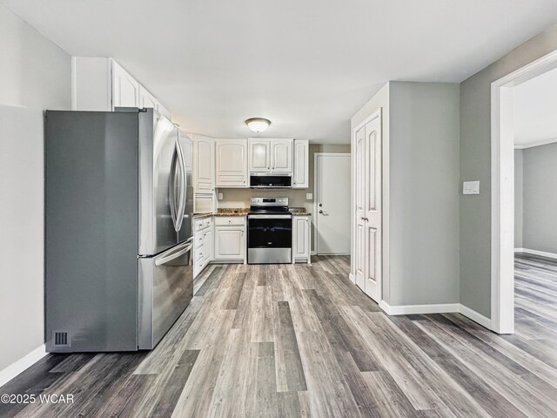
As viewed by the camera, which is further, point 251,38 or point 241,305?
point 241,305

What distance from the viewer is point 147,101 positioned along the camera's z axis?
2.80 m

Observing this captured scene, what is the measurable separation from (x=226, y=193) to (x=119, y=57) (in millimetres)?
3306

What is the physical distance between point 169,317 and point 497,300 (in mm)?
2744

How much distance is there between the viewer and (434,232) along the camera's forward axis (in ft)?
8.80

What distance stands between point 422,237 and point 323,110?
1.93 metres

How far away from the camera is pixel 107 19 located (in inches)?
69.1

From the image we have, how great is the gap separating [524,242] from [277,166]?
5664 mm

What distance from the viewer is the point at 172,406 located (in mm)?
1422

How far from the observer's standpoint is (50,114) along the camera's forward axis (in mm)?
1895

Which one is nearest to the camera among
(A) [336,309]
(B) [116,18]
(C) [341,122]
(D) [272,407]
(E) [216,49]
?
(D) [272,407]

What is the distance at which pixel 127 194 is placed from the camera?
193 cm

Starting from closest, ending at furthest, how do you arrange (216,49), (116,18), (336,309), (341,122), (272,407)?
1. (272,407)
2. (116,18)
3. (216,49)
4. (336,309)
5. (341,122)

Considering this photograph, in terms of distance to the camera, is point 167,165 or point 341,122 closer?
point 167,165

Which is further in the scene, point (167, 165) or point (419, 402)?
point (167, 165)

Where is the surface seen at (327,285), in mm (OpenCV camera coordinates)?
(651, 1009, 3562)

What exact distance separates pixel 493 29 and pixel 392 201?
1454 mm

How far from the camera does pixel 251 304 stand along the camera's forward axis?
290cm

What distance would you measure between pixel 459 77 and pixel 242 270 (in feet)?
12.1

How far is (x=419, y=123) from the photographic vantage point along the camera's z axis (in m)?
2.67

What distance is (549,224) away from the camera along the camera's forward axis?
5.36 metres

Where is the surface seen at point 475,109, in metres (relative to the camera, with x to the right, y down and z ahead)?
(1.83, -0.93, 2.50)

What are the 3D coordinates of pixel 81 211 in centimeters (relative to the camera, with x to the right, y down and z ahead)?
(-141, 2, 192)
